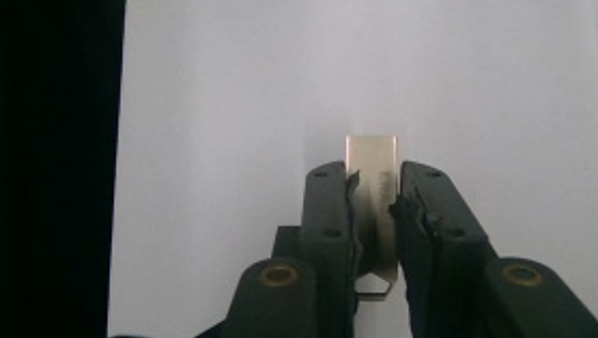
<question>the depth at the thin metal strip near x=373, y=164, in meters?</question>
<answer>Roughly 0.101 m.</answer>
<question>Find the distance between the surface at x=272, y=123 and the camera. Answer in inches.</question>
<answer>Somewhere near 5.2 in.</answer>
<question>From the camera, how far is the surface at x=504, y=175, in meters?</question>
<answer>It's 0.126 m away.</answer>
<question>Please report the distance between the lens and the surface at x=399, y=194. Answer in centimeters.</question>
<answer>The surface at x=399, y=194 sits about 9.6 cm away.</answer>
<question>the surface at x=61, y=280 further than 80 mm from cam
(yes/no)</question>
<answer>Yes</answer>
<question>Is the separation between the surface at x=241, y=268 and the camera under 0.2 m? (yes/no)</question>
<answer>Yes</answer>
